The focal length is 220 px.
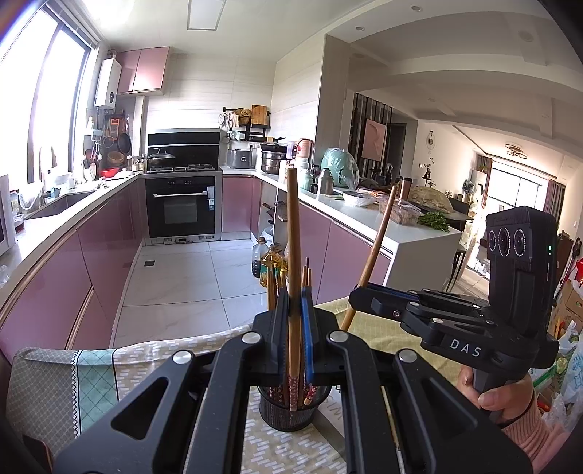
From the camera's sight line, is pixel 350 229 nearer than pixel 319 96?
Yes

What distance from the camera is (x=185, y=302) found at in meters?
1.449

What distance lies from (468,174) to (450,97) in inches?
155.22

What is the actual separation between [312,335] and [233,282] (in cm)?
180.4

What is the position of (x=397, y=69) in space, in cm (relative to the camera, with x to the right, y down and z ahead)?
(123.0, -195.7, 188.2)

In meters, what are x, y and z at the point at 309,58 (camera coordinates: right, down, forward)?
(0.161, -1.670, 1.625)

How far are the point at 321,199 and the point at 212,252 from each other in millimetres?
1419

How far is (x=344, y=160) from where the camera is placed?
1.631 meters

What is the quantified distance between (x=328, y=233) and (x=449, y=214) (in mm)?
1581

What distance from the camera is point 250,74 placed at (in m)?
2.297

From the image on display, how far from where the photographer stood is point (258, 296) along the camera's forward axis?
164.7 centimetres

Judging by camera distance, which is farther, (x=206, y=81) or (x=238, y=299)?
(x=206, y=81)

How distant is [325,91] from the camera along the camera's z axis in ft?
5.227

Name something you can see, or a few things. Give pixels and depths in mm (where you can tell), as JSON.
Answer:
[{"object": "black holder", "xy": [288, 414], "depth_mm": 199}, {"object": "upright chopstick", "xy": [292, 255]}]

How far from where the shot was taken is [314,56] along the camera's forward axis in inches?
60.94

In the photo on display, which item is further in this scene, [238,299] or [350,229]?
[238,299]

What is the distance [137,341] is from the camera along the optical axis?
39.69 inches

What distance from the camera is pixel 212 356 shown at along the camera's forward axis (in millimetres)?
72
